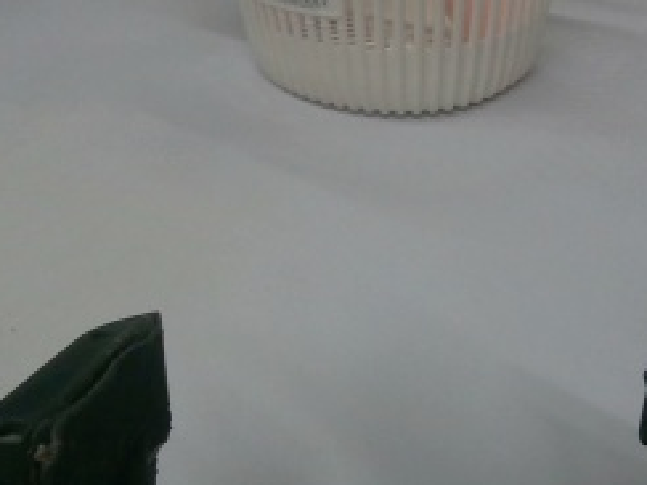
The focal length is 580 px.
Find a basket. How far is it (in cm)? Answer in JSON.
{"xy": [369, 54], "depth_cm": 23.5}
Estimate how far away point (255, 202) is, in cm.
22.3
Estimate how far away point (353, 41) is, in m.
0.234
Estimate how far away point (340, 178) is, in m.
0.229
